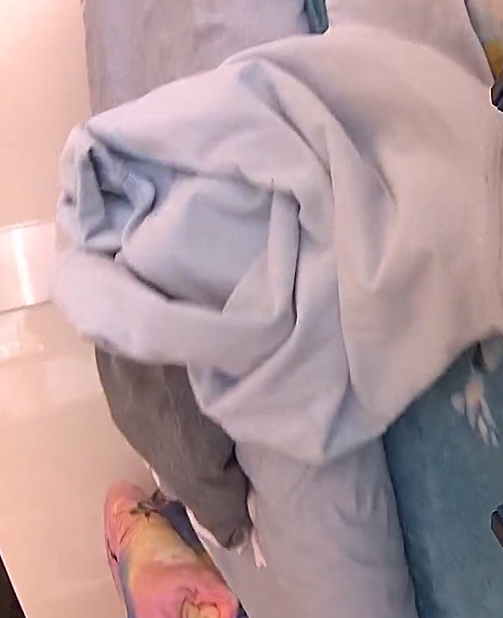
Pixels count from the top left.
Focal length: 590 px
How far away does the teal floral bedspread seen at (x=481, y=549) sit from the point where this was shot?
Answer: 10.1 inches
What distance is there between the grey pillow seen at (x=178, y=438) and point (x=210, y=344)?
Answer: 6.3 inches
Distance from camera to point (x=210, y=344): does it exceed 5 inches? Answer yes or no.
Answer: yes
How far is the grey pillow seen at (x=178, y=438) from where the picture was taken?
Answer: 15.0 inches
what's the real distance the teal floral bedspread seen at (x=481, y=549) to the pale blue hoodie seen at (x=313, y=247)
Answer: 6.6 inches
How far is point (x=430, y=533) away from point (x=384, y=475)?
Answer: 1.7 inches
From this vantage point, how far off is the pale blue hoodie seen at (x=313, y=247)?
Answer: 8.9 inches
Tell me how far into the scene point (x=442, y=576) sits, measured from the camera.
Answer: 11.6 inches
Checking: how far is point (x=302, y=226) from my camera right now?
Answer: 9.2 inches
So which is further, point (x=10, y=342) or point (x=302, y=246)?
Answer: point (x=10, y=342)
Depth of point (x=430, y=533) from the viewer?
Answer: 11.7 inches
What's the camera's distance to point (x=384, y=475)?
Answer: 12.2 inches
